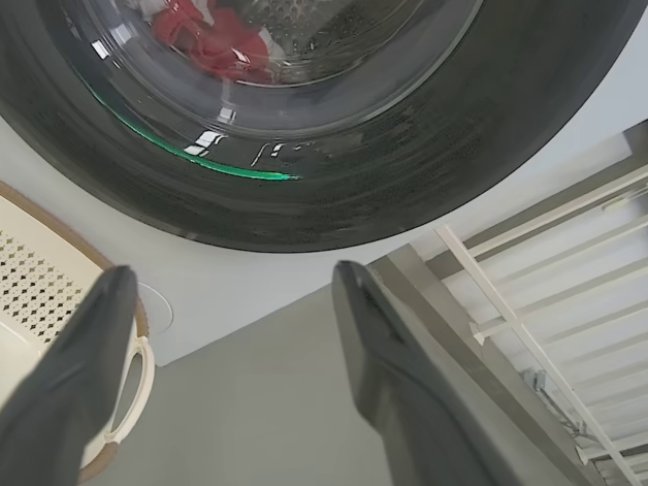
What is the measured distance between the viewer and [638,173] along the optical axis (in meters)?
1.678

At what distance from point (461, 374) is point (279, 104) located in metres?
1.654

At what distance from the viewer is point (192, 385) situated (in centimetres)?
74.4

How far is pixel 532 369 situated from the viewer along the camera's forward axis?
87.06 inches

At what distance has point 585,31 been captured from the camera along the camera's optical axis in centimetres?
35.7

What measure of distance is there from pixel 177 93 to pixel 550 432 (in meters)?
2.305

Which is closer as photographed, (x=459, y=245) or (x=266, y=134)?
(x=266, y=134)

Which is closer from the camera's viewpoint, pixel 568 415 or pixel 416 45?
pixel 416 45

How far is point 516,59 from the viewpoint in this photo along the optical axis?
0.377 metres

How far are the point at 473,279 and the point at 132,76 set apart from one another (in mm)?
1695

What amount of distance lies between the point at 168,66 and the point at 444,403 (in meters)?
0.427

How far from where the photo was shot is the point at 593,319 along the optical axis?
6.664ft

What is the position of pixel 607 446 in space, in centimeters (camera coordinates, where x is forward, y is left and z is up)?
(246.0, -126.4, -91.7)

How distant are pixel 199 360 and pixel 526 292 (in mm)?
1511

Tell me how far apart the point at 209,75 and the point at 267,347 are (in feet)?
2.014

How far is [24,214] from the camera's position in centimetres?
46.3

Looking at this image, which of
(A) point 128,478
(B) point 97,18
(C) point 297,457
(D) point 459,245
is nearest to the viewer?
(B) point 97,18

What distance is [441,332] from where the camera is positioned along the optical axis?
1868 mm

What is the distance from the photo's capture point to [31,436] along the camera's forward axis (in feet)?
0.208

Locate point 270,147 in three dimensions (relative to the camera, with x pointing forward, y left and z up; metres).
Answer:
(0.432, 0.046, 0.082)

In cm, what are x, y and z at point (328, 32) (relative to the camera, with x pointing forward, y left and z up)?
(46.4, -0.4, 19.4)

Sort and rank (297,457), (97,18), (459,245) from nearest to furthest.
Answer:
(97,18)
(297,457)
(459,245)
